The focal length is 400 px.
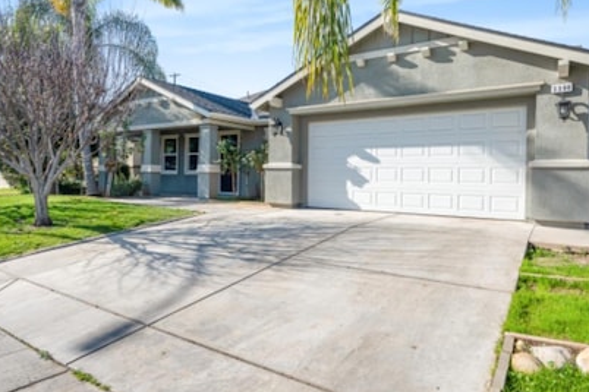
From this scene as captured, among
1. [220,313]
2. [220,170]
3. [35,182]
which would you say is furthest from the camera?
[220,170]

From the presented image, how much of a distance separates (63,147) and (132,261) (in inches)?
154

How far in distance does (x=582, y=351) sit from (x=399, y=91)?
287 inches

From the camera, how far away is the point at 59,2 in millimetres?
14658

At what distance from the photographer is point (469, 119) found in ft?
28.2

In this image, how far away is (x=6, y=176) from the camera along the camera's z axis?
19.2 m

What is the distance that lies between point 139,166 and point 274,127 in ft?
29.4

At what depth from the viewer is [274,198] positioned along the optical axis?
458 inches

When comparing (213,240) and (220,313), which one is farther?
(213,240)

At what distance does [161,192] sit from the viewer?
1750 cm

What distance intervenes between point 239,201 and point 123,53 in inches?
236

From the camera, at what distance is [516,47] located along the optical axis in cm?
763

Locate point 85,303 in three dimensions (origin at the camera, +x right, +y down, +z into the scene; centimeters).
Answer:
(-234, 121, 483)

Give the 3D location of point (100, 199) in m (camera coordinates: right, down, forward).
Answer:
(-6.68, 0.09, 14.61)

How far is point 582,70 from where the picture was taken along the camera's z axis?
713cm

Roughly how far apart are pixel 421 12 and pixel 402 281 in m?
6.99

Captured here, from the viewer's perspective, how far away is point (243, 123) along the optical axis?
1545 centimetres

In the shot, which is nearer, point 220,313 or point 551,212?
point 220,313

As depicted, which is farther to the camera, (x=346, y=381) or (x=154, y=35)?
(x=154, y=35)

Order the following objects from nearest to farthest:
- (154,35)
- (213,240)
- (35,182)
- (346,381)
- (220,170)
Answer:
(346,381), (213,240), (35,182), (220,170), (154,35)

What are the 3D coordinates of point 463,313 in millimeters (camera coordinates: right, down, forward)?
(1654, 1143, 3743)

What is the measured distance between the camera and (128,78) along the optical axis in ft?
34.3

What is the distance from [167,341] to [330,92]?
801cm
